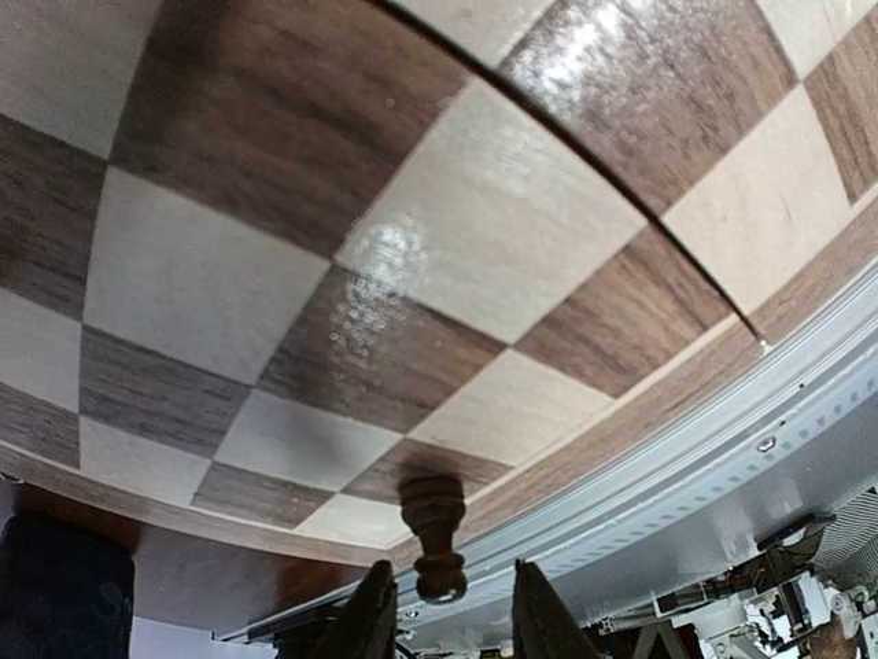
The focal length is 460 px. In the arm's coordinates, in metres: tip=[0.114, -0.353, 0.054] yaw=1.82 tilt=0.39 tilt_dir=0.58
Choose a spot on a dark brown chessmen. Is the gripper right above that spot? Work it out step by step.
Dark brown chessmen: at (434, 508)
Going straight down, the gripper lands at: (456, 583)
Error right in the image ≈ -0.003 m
Error up in the image ≈ 0.006 m
Image right, in the arm's axes = (cos(yaw), sin(yaw)) = (cos(1.82), sin(1.82)) = (-0.247, 0.969)
Image up, in the arm's axes = (-sin(yaw), cos(yaw)) = (-0.969, -0.247)
Move = error right * image right + error up * image up = -0.003 * (-0.247, 0.969) + 0.006 * (-0.969, -0.247) = (-0.005, -0.004) m
Target = tip + move = (0.114, -0.353) + (-0.005, -0.004) = (0.109, -0.357) m
Length of the move = sqrt((-0.005)^2 + (-0.004)^2) = 0.006 m
Lined up (within 0.02 m)? 0.006 < 0.02, so yes
